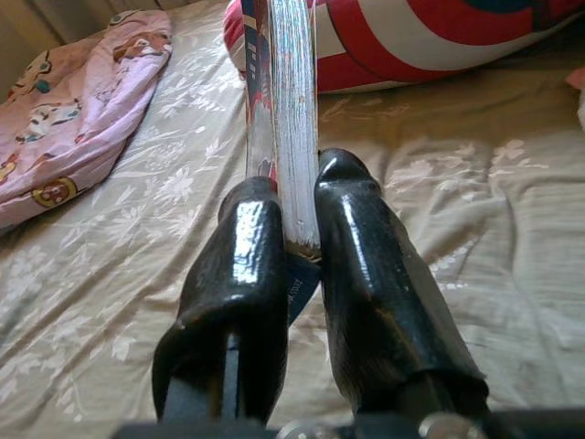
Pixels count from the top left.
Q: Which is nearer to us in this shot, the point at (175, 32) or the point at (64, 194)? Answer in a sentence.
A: In the depth comparison of the point at (175, 32) and the point at (64, 194), the closer one is the point at (64, 194).
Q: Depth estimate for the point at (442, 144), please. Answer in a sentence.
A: In this image, the depth of the point at (442, 144) is roughly 0.520 meters.
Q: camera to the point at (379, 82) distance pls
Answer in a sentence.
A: The estimated depth of the point at (379, 82) from the camera is 0.597 meters.
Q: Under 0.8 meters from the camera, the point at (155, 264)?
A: yes
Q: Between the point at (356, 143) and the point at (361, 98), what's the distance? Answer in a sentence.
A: Taking depth into account, the point at (356, 143) and the point at (361, 98) are 0.111 meters apart.
